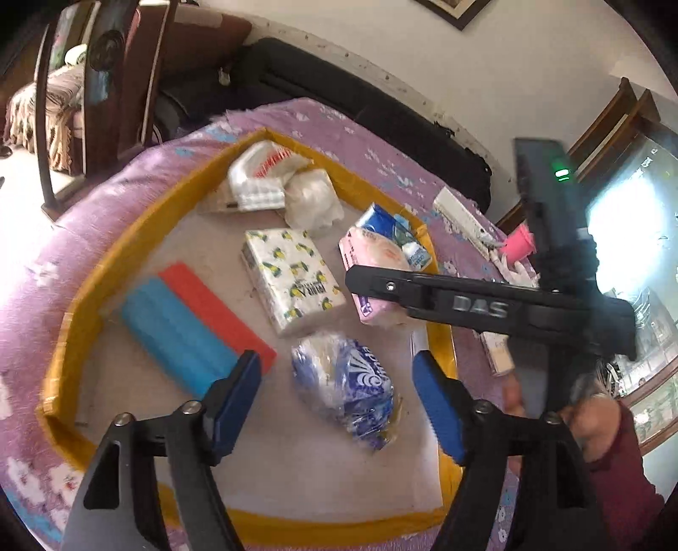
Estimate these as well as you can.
Q: Checking: how far is the surface at (334,406) from my camera right now? Answer in a sentence.
A: The distance from the camera to the surface at (334,406) comes out to 131mm.
Q: The surface at (265,353) from the surface at (207,93), distance? Answer in a sentence.
A: The direct distance between the surface at (265,353) and the surface at (207,93) works out to 1370mm.
Q: How far is the surface at (334,406) located from the surface at (272,334)? Answer in a sentence.
A: The actual distance between the surface at (334,406) and the surface at (272,334) is close to 61mm.
Q: Find the distance between the surface at (265,353) and the camera. Answer in a sentence.
A: The surface at (265,353) sits 134mm from the camera.
Q: Looking at this photo, what's the depth of the surface at (156,412)? Answer in a sentence.
A: The estimated depth of the surface at (156,412) from the camera is 95mm.
Q: Camera distance of the surface at (140,127)? Answer in a sentence.
A: The range from the camera to the surface at (140,127) is 504mm.
Q: Tell me the distance from the camera to the surface at (207,93). Answer in a sentence.
A: The depth of the surface at (207,93) is 893mm.
